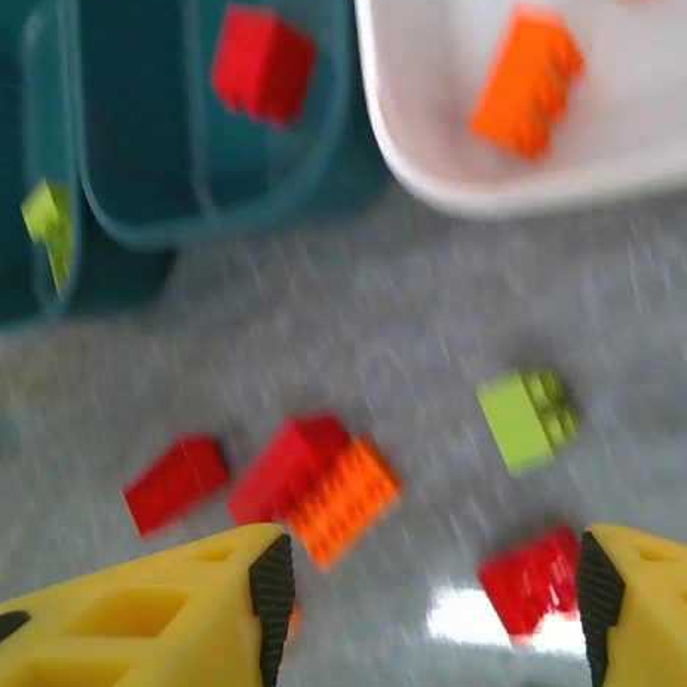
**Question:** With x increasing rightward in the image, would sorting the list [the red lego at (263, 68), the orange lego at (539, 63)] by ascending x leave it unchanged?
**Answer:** yes

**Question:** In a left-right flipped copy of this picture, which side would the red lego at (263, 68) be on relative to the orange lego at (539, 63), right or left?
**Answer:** right

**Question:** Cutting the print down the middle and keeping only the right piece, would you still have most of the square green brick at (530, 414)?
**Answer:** yes

